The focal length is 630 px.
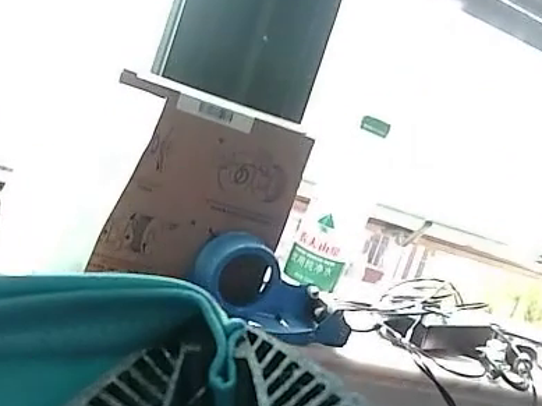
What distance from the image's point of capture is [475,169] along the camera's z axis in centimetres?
106.9

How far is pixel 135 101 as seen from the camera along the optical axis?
1.953 ft

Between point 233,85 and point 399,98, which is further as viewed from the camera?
point 399,98

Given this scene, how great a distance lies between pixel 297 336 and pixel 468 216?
605 mm

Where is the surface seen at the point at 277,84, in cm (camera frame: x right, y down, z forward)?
(0.8, -13.9, 74.9)

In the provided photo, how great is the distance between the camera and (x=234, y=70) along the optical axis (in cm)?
73.6

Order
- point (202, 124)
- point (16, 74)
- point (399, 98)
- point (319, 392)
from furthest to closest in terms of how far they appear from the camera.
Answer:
point (399, 98), point (16, 74), point (202, 124), point (319, 392)

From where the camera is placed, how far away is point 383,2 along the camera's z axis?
0.93m

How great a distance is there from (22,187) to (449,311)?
1.715 ft

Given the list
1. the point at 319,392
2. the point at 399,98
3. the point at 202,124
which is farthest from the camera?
the point at 399,98

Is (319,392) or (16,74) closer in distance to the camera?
(319,392)

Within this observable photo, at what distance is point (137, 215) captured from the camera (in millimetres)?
576

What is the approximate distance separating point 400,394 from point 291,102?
0.35 metres

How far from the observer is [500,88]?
1035 millimetres

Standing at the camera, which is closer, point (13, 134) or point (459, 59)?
point (13, 134)

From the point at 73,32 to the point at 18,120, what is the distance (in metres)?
0.12

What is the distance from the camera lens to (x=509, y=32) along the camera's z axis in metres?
0.97

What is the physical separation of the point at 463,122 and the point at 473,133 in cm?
2.9

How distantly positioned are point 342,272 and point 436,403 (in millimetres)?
169

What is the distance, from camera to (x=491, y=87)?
1030 millimetres

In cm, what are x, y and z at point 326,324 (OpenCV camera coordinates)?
(5.5, 11.9, 61.0)

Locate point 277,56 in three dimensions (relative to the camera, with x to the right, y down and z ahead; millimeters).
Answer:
(8, -170, 742)

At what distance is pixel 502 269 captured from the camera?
3.807 ft
